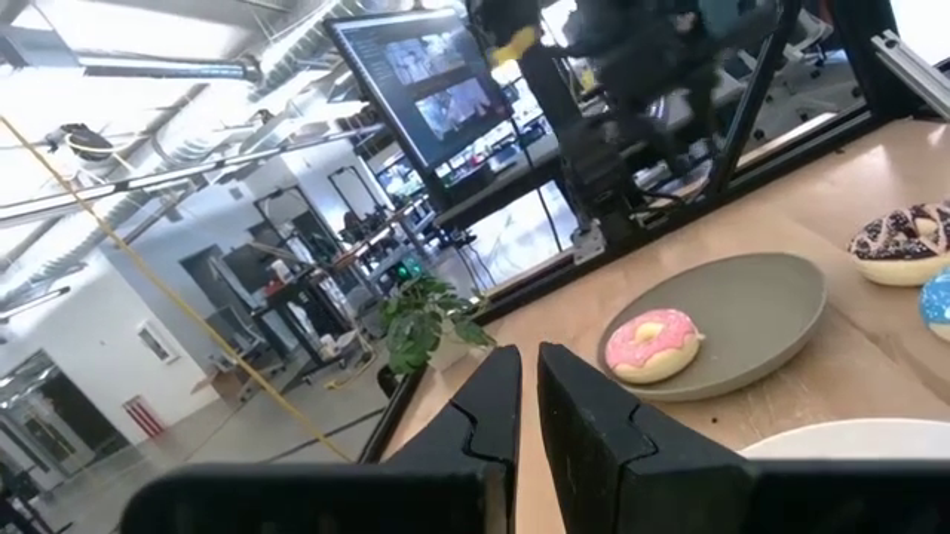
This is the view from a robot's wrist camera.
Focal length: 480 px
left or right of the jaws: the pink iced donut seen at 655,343 right
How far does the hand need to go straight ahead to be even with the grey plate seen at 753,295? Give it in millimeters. 298
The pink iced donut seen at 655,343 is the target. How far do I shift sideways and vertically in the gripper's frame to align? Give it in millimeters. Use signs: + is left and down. -140, 143
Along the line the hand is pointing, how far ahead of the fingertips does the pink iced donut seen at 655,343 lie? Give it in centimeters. 27.0
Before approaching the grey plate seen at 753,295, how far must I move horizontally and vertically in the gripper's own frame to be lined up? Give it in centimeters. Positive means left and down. -23.4, 11.1
